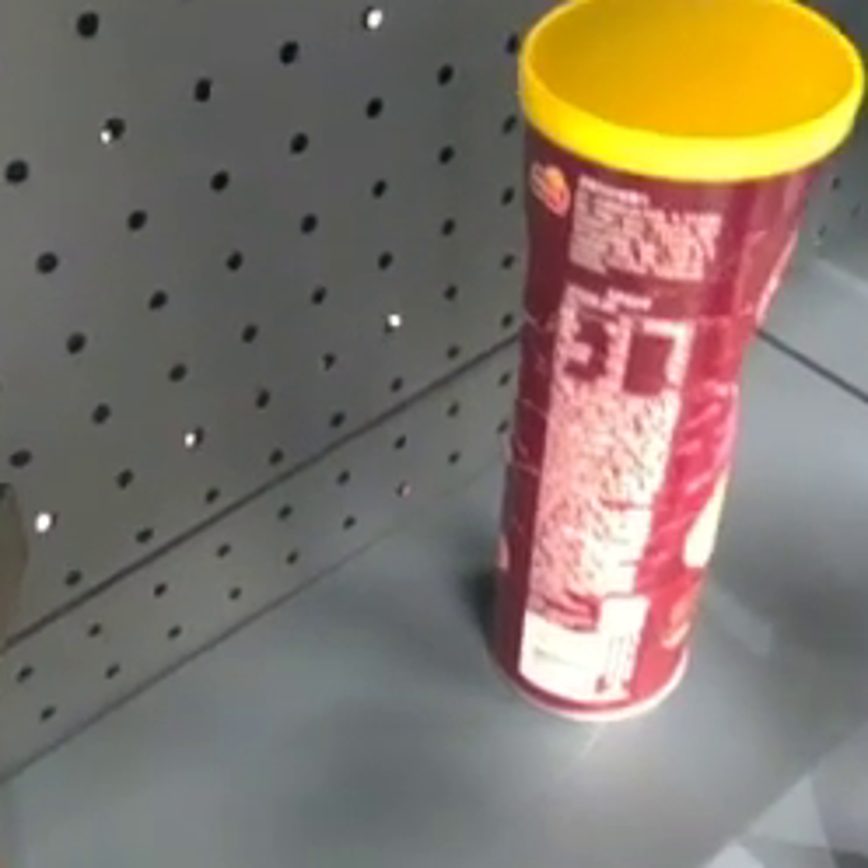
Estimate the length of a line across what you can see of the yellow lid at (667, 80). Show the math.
True size ≈ 7.0 cm
Edge pixels: (523, 80), (862, 80)
Size in the image = 862 − 523 = 339 px
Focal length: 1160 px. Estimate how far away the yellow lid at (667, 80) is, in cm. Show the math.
Depth = focal length × true size ÷ size in the image = 1160 × 7.0 ÷ 339 = 24.0 cm
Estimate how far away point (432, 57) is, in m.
0.335
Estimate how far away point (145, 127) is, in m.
0.288
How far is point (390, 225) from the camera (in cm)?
36.5
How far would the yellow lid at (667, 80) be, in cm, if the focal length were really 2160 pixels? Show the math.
Depth = focal length × true size ÷ size in the image = 2160 × 7.0 ÷ 339 = 44.6 cm
